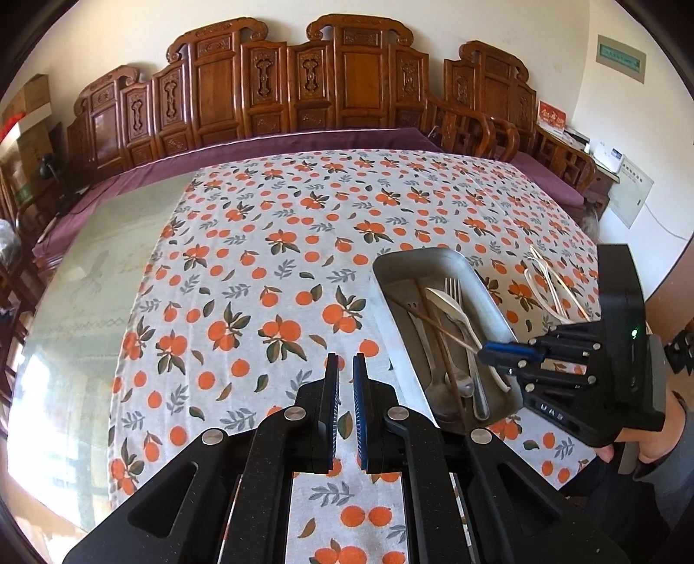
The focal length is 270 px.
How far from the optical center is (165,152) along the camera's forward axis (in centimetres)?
98.8

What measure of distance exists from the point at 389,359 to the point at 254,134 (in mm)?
1255

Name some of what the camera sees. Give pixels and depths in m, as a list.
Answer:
- tray (417, 254): 0.312 m

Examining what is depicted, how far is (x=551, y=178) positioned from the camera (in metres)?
0.979

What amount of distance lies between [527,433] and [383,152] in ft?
2.269

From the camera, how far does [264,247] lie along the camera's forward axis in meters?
0.379

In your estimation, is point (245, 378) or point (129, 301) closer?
point (245, 378)

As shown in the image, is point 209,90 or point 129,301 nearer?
point 129,301

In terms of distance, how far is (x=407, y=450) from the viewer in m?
0.064

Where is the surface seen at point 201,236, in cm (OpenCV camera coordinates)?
(-24.6, -10.0, 39.8)

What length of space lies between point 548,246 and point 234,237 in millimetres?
599

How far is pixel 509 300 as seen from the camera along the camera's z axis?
1.094ft

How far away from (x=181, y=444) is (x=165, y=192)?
0.580 metres

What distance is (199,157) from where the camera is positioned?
0.918m

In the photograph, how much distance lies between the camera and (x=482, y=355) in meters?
0.217

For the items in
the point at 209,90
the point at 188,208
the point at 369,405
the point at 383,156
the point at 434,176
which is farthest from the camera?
the point at 209,90

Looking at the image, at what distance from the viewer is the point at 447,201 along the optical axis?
49.2 centimetres

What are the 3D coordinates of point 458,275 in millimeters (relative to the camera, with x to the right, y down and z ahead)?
(143, -25, 318)
